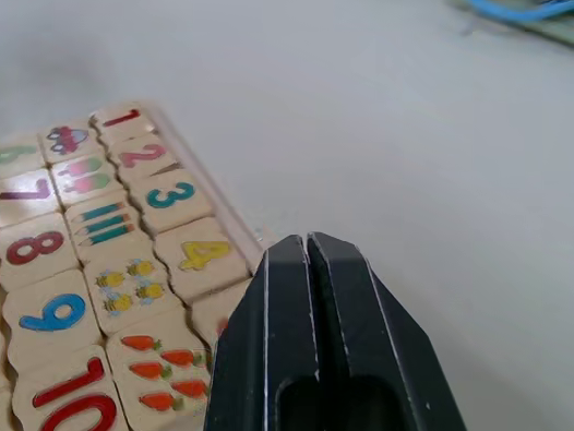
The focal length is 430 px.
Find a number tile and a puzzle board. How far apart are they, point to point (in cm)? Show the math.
Number tile: pixel (157, 357), depth ≈ 13.3 cm
Puzzle board: pixel (74, 240), depth ≈ 16.9 cm
Offset in the image plane ≈ 5.5 cm
Depth offset = 16.9 − 13.3 = 3.6 cm
Distance = √(offset in the image plane² + depth offset²) = √(5.5² + 3.6²) = 6.6 cm
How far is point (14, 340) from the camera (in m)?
0.14
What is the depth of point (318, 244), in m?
0.09
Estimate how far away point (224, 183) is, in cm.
19.6
